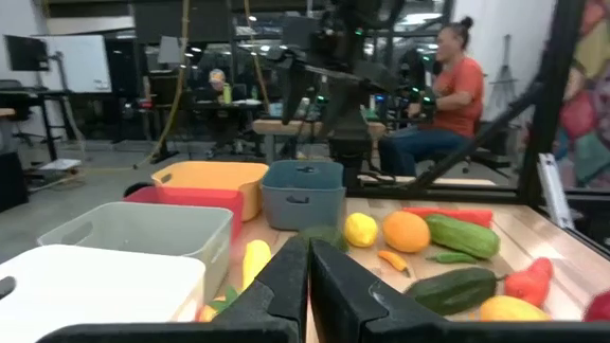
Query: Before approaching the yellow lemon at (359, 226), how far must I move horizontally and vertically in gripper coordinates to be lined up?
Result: right 11.6 cm and down 16.6 cm
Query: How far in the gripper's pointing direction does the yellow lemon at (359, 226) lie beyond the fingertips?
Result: 37.3 cm
